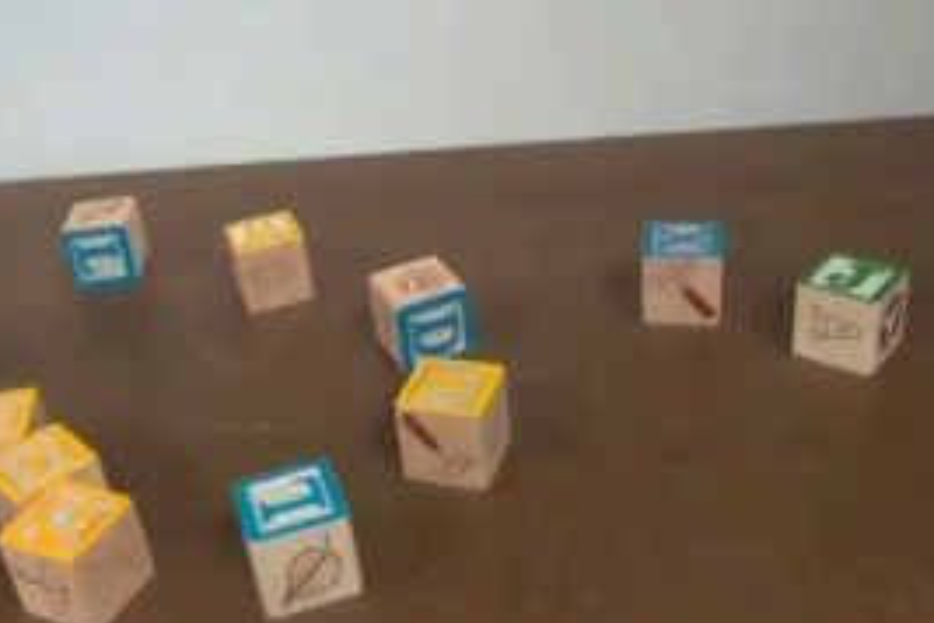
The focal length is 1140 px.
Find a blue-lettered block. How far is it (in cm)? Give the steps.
Position in the image: (103, 236)
Endpoints: (104, 201), (104, 288)
Size in pixels = 288 - 201 = 87 px
Physical size: about 4.1 cm
Distance from the camera = focal length * physical size / size in pixels = 1140 * 4.1 / 87 = 53.7 cm
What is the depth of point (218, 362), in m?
0.472
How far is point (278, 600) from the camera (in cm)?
34.0
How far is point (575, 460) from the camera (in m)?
0.390
